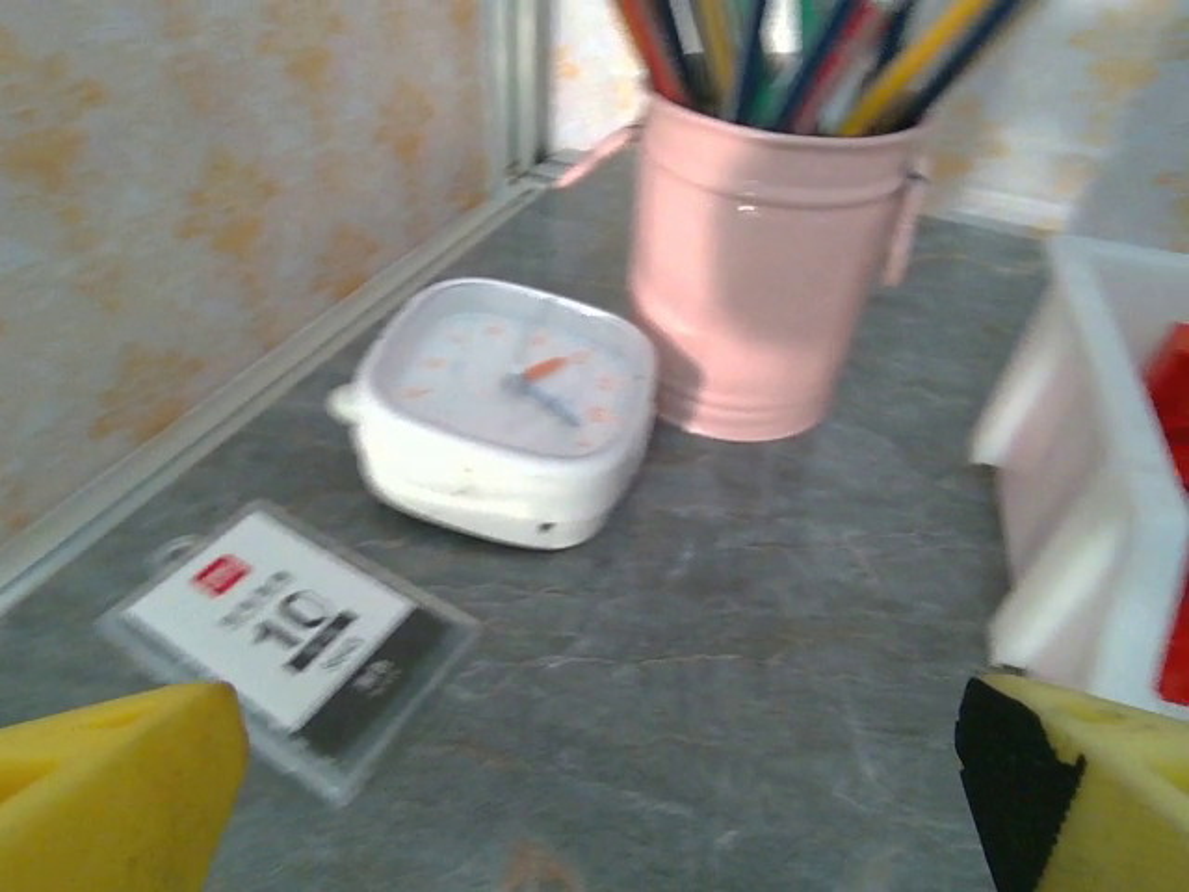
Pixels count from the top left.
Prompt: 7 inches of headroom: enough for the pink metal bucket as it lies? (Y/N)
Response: Y

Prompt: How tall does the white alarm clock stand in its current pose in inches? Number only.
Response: 1.8

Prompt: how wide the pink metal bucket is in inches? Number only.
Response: 3.4

